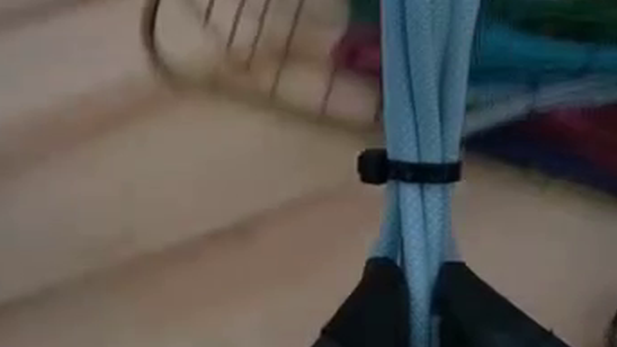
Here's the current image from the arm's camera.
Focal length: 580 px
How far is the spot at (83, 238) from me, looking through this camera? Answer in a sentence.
The camera sees the spot at (83, 238) at a depth of 12.5 in.
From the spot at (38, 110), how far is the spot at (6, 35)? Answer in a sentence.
From the spot at (38, 110) to the spot at (6, 35) it is 1.8 in.
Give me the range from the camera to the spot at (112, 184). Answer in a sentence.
In camera coordinates, the spot at (112, 184) has a depth of 12.6 in.
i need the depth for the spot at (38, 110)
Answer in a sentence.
In this image, the depth of the spot at (38, 110) is roughly 12.8 in.
